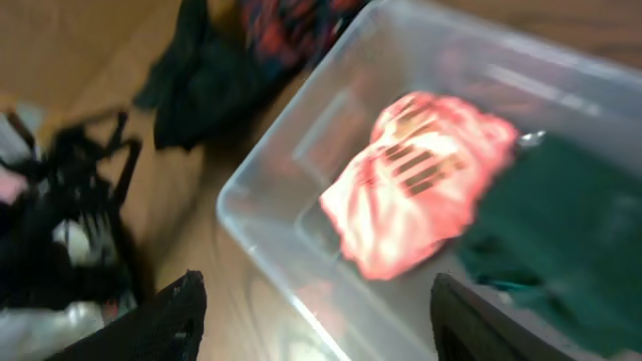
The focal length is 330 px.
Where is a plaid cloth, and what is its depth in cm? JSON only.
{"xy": [295, 28], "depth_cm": 47.3}
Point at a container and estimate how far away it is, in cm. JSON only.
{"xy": [413, 46], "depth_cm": 33.6}
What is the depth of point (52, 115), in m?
0.813
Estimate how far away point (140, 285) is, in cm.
52.0
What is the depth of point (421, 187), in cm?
32.3
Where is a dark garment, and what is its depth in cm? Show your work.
Position in the image: (552, 247)
Edges: (537, 313), (625, 172)
Span in the image = sqrt((625 - 537)**2 + (313 - 172)**2) = 166 px
Real span ~ 13.3 cm
Distance from the camera = focal length * real span / span in the image = 330 * 13.3 / 166 = 26.4 cm
